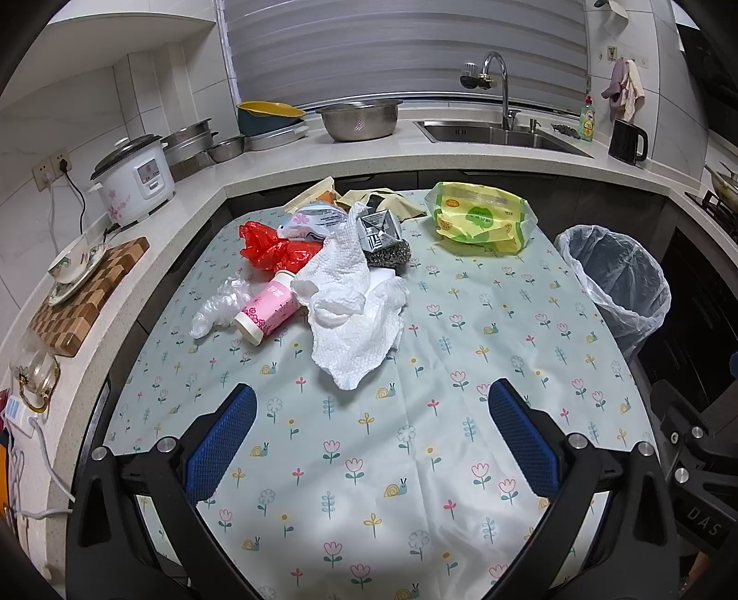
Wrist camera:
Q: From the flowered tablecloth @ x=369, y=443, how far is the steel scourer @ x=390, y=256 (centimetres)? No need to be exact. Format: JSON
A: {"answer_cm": 22}
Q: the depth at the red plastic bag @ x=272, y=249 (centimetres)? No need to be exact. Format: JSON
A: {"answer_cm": 39}
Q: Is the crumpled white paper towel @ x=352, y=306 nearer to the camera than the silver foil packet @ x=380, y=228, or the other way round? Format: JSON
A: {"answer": "crumpled white paper towel"}
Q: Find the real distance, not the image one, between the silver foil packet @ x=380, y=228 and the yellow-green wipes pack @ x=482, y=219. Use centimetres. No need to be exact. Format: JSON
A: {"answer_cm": 19}
